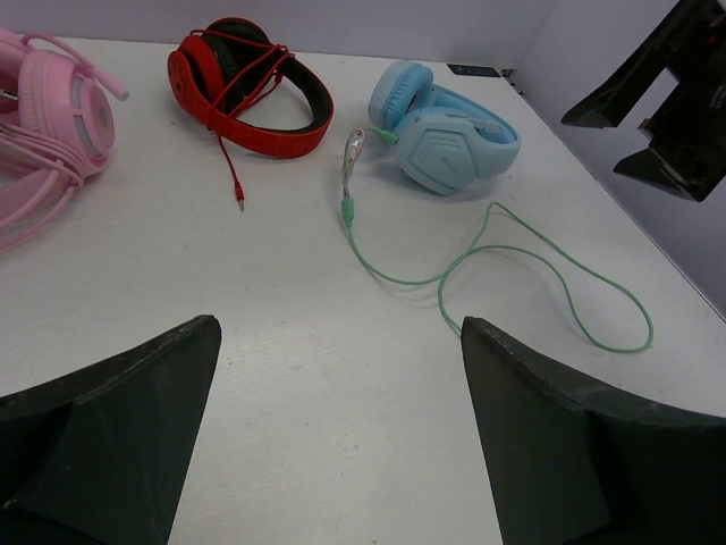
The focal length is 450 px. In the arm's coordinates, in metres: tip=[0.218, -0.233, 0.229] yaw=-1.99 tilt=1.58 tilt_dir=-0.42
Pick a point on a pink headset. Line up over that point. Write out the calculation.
Pink headset: pixel (57, 119)
Going straight down, the gripper lands at: (255, 491)
Gap right in the picture ≈ -0.204 m
Gap up in the picture ≈ 0.236 m
Picture right, in the arm's axes = (cos(yaw), sin(yaw)) = (cos(-1.99), sin(-1.99)) = (-0.407, -0.913)
Picture up, in the arm's axes = (-sin(yaw), cos(yaw)) = (0.913, -0.407)
Move = gap right * picture right + gap up * picture up = -0.204 * (-0.407, -0.913) + 0.236 * (0.913, -0.407) = (0.298, 0.090) m
Target = tip + move = (0.218, -0.233) + (0.298, 0.090) = (0.516, -0.143) m
Length of the move = sqrt(0.298^2 + 0.090^2) = 0.311 m
Lined up before the move (within 0.02 m)? 0.311 >= 0.02, so no
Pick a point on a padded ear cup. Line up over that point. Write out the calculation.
Padded ear cup: pixel (230, 68)
Going straight down, the gripper lands at: (255, 491)
Gap right in the picture ≈ -0.096 m
Gap up in the picture ≈ 0.385 m
Picture right, in the arm's axes = (cos(yaw), sin(yaw)) = (cos(-1.99), sin(-1.99)) = (-0.407, -0.913)
Picture up, in the arm's axes = (-sin(yaw), cos(yaw)) = (0.913, -0.407)
Move = gap right * picture right + gap up * picture up = -0.096 * (-0.407, -0.913) + 0.385 * (0.913, -0.407) = (0.391, -0.069) m
Target = tip + move = (0.218, -0.233) + (0.391, -0.069) = (0.609, -0.302) m
Length of the move = sqrt(0.391^2 + (-0.069)^2) = 0.397 m
Lined up before the move (within 0.02 m)? 0.397 >= 0.02, so no
